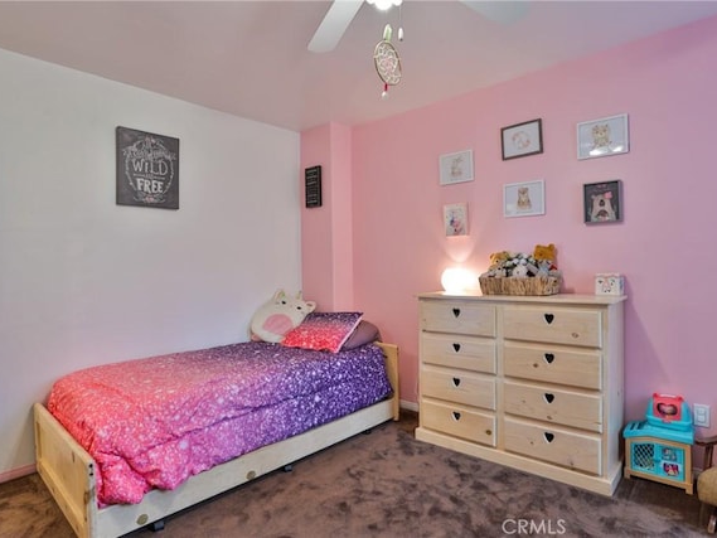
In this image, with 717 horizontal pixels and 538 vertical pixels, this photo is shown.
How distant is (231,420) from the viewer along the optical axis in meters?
2.22

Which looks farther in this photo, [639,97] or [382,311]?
[382,311]

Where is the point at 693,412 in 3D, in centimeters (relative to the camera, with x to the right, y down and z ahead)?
(174, 74, 223)

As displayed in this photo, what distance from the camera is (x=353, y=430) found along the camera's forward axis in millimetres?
2856

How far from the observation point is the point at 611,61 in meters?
2.43

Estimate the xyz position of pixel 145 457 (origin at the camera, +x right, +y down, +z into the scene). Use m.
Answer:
(-0.91, 0.81, 1.88)

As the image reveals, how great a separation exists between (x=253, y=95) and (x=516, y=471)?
2.89m

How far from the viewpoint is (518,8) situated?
168 cm

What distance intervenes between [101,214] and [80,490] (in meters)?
1.64

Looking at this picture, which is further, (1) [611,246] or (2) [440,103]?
(2) [440,103]

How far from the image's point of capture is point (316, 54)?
2438 mm

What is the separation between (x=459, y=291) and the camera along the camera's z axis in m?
2.98

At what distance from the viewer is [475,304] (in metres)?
2.58

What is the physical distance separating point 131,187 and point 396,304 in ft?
6.77

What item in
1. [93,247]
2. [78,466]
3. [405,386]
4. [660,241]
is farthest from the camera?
[405,386]

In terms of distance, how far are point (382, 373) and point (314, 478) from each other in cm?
92

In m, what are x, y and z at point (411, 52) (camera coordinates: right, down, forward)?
(0.30, -1.21, 2.42)

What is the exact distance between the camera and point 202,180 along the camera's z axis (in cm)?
325

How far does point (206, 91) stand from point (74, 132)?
836 mm

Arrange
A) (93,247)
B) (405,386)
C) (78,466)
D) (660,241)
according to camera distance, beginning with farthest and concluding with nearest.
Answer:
(405,386)
(93,247)
(660,241)
(78,466)

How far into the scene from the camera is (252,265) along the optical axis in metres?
3.56

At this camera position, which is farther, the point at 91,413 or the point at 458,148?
the point at 458,148

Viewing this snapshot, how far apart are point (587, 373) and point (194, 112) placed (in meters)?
3.06
